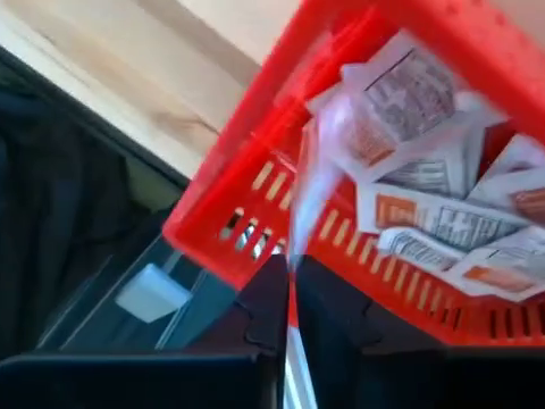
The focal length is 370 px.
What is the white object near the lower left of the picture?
It is a small white block-shaped object.

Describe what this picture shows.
A dark gripper holds a blurry, shiny packet over a red slotted basket containing several white packets with printed labels, next to a light wooden surface.

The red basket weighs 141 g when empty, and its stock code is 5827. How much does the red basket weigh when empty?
The red basket weighs 141 g when empty.

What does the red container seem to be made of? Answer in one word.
Plastic

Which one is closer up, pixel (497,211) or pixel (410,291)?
pixel (497,211)

